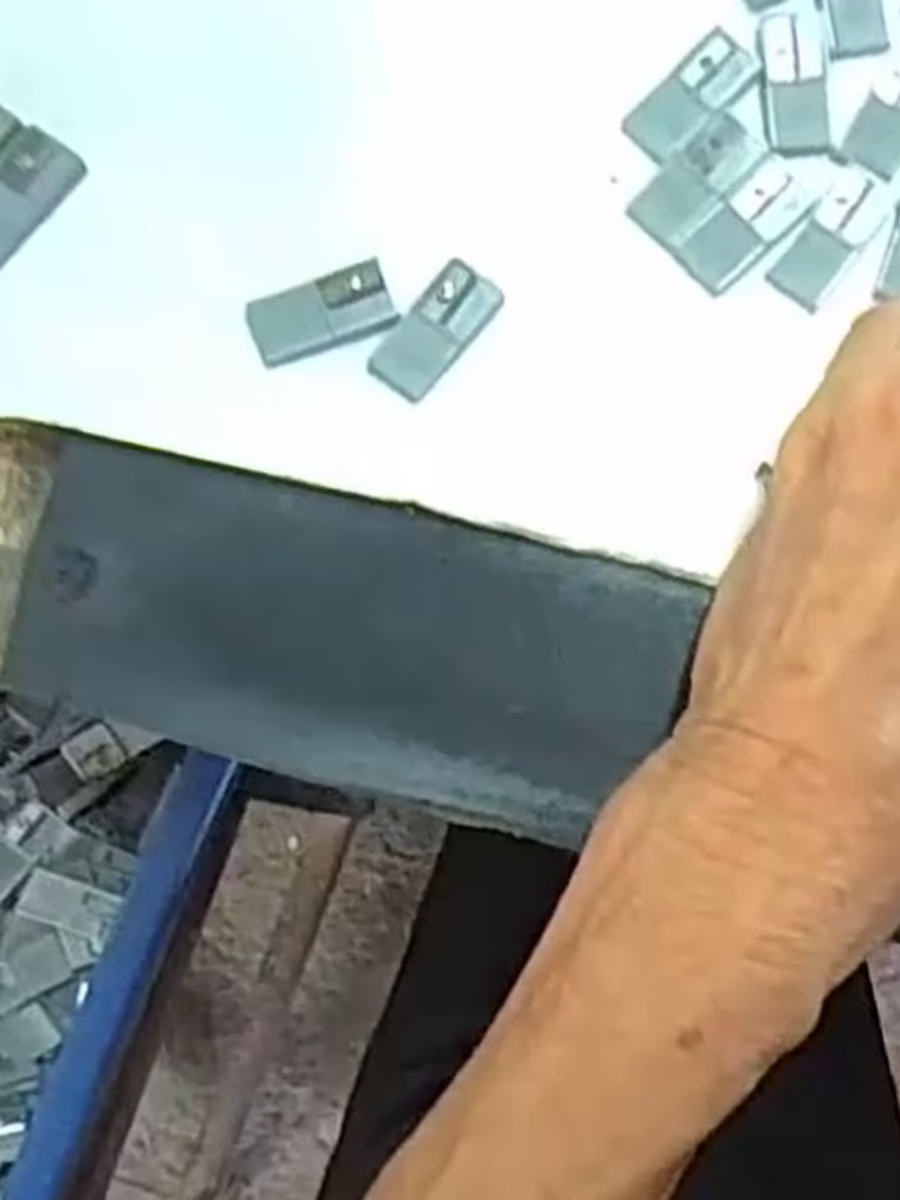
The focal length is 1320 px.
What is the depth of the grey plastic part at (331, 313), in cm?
25.8
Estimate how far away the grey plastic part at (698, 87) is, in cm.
26.3
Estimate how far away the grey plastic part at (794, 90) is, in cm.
26.4
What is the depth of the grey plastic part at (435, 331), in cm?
25.6
